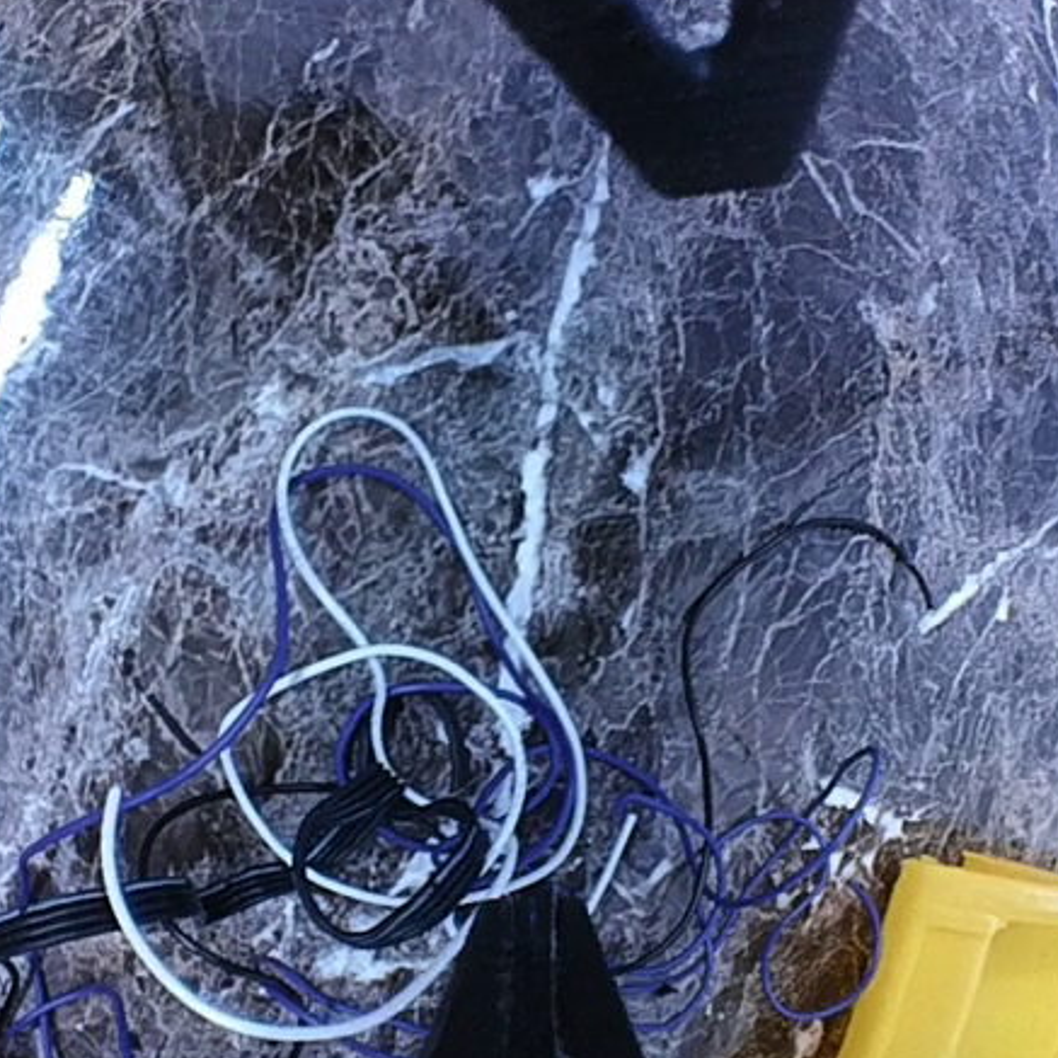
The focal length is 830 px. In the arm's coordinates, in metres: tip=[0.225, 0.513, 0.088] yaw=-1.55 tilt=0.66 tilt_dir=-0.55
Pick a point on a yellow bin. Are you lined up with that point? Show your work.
Yellow bin: pixel (1025, 979)
Where the gripper would land, going straight down: (404, 808)
Offset right in the picture ≈ 0.220 m
Offset up in the picture ≈ -0.106 m
Picture right, in the arm's axes = (cos(yaw), sin(yaw)) = (cos(-1.55), sin(-1.55)) = (0.021, -1.000)
Picture up, in the arm's axes = (-sin(yaw), cos(yaw)) = (1.000, 0.021)
Move = offset right · picture right + offset up · picture up = 0.220 · (0.021, -1.000) + (-0.106) · (1.000, 0.021) = (-0.101, -0.222) m
Target = tip + move = (0.225, 0.513) + (-0.101, -0.222) = (0.124, 0.291) m
Distance to move = √((-0.101)² + (-0.222)²) = 0.244 m
Lined up (within 0.02 m)? 0.244 ≥ 0.02, so no
